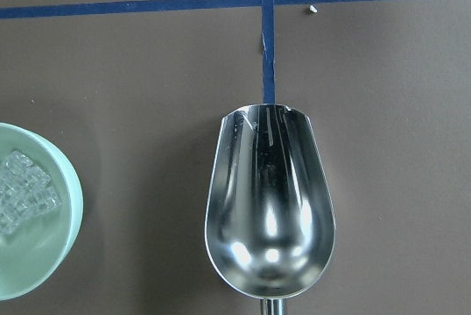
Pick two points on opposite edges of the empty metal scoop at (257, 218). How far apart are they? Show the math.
True span ≈ 9.9 cm
Edges: (206, 218), (333, 218)
Span in pixels = 333 − 206 = 127 px
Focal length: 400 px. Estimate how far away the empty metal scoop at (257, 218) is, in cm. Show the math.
Distance = focal length × true span ÷ span in pixels = 400 × 9.9 ÷ 127 = 31.2 cm
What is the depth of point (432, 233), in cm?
33.3
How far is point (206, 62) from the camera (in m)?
0.354
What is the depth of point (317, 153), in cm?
32.5
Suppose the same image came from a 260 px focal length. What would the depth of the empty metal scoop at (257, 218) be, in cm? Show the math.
Distance = focal length × true span ÷ span in pixels = 260 × 9.9 ÷ 127 = 20.3 cm
